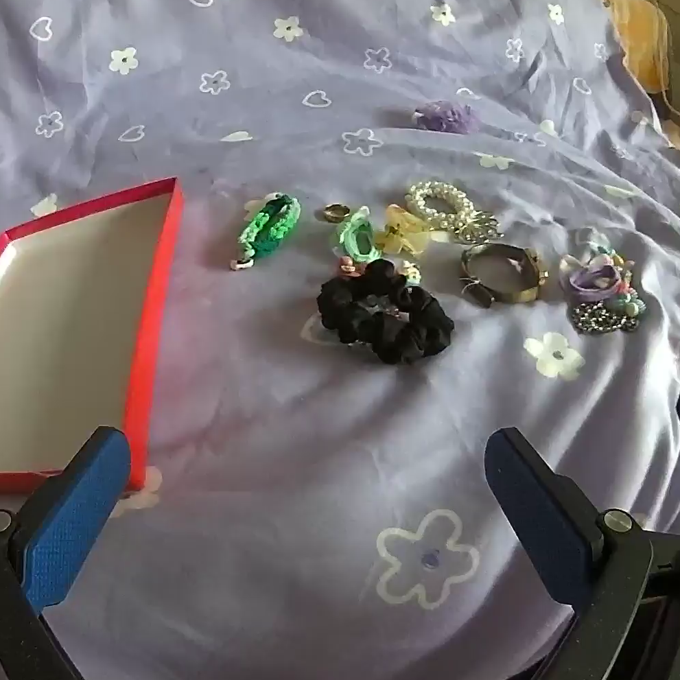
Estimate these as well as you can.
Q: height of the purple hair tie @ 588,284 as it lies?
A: 1.6 centimeters
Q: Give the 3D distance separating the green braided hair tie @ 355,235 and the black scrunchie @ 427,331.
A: 11.4 centimeters
